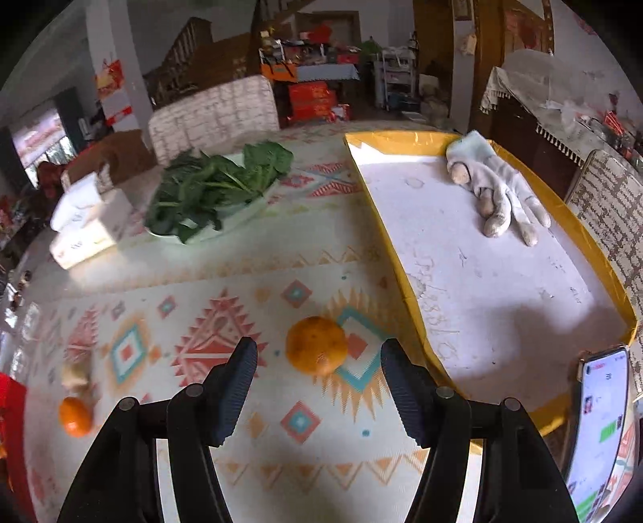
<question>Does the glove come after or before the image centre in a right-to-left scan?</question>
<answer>before</answer>
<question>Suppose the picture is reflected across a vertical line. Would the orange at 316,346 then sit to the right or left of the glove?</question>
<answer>right</answer>
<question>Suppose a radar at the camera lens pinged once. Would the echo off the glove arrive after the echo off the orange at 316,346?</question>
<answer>yes</answer>
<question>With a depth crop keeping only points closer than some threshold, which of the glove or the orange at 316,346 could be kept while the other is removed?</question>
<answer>the orange</answer>
